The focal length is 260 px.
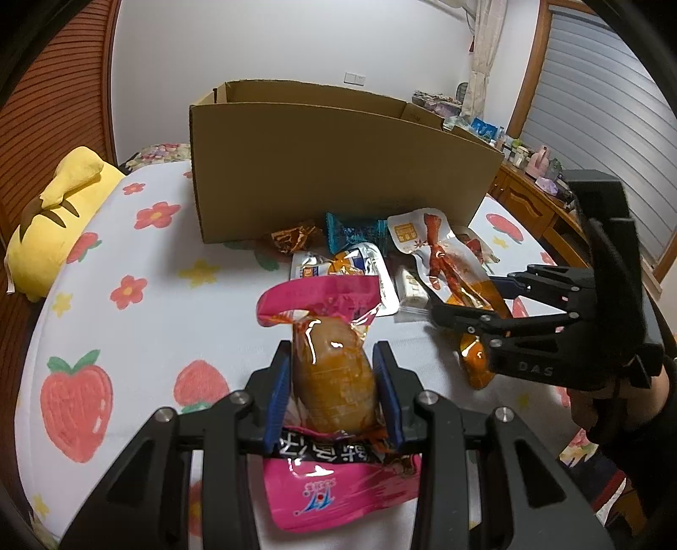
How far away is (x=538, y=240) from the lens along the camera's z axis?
3.490ft

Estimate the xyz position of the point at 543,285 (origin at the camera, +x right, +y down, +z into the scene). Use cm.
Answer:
(15.9, 0.4, 15.4)

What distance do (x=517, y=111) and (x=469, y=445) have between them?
223.0 cm

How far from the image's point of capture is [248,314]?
0.573 ft

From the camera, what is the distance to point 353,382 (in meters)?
0.094

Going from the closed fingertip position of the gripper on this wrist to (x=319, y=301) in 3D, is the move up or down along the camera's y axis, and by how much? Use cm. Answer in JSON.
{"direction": "up", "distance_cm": 2.6}

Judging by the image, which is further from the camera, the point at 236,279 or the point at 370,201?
the point at 370,201

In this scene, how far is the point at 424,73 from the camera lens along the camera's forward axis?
5.352 feet

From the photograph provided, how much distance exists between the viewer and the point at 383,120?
16.7 centimetres

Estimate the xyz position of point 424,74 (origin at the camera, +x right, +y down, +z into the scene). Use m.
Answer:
(0.768, -1.802, 1.640)

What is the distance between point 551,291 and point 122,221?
1.358 ft

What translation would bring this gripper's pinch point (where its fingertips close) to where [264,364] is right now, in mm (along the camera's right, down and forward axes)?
(-44, 17, 22)

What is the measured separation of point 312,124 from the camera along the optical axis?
0.158m

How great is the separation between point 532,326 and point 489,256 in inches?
6.43

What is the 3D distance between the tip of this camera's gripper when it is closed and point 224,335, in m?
0.079

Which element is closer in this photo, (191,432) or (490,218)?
(191,432)

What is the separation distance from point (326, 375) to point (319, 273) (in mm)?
110

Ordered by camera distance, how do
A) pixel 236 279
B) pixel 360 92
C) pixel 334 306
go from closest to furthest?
pixel 334 306
pixel 236 279
pixel 360 92

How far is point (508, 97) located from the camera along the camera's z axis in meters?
1.298

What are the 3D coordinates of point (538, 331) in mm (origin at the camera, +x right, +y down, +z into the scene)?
(120, 30, 118)

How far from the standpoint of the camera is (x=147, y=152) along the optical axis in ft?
2.967

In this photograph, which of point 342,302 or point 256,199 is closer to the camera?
point 342,302

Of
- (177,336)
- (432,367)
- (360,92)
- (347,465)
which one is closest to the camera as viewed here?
(347,465)

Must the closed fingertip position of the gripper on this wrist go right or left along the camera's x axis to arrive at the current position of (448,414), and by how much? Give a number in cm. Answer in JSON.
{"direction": "right", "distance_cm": 3.5}

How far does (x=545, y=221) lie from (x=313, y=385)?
1462mm

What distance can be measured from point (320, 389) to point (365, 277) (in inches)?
2.40

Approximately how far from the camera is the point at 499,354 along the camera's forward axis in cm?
11.3
